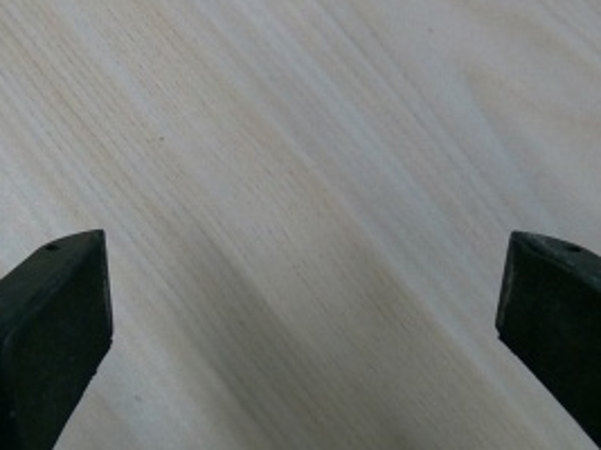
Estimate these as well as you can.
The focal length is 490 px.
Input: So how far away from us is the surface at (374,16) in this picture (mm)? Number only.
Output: 141
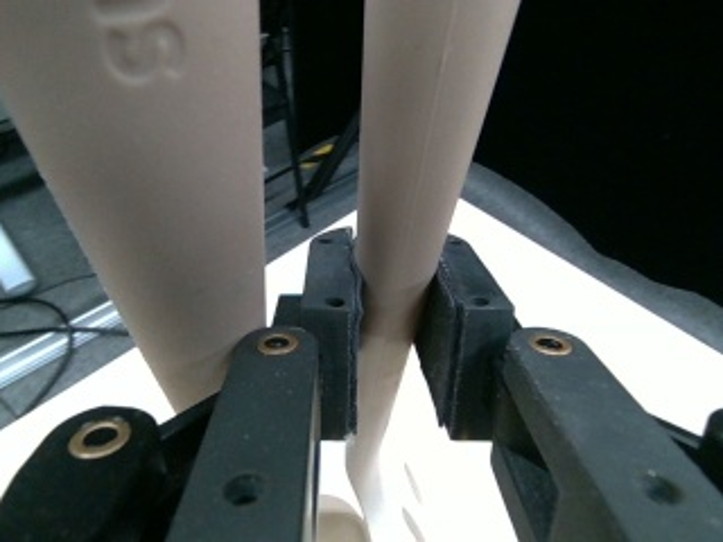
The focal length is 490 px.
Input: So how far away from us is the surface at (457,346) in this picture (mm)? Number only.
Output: 83
